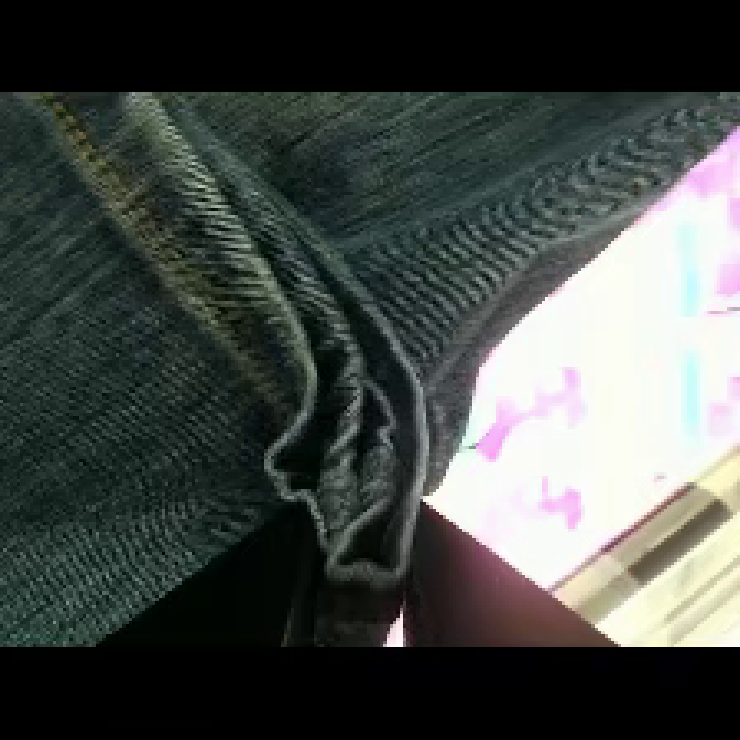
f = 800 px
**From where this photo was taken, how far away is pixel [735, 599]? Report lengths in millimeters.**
407 millimeters

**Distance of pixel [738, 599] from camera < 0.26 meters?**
no

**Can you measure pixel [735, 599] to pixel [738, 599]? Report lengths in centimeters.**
0.2 centimeters

